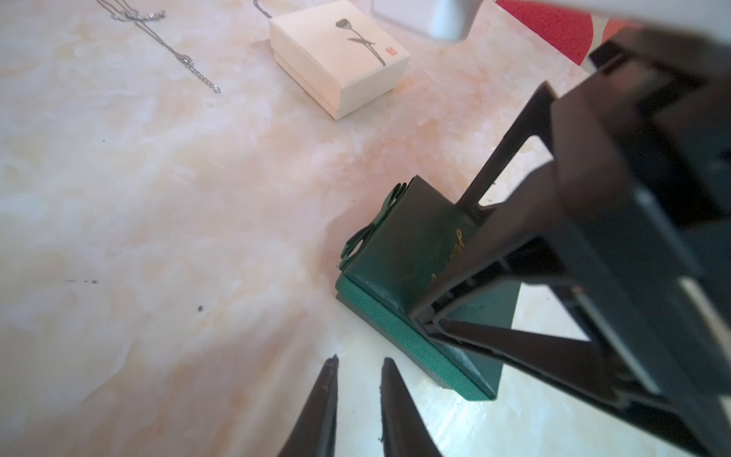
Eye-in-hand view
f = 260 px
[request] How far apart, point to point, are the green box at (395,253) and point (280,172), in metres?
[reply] I'd say 0.109 metres.
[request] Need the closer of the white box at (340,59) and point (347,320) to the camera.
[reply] It looks like point (347,320) is nearer.
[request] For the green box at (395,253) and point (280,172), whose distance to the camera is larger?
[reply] Point (280,172), by depth.
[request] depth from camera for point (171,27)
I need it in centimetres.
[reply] Roughly 22.9 centimetres from the viewpoint.
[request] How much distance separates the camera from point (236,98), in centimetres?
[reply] It's roughly 21.0 centimetres from the lens.
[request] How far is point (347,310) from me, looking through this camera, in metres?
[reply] Somewhere near 0.157 metres.
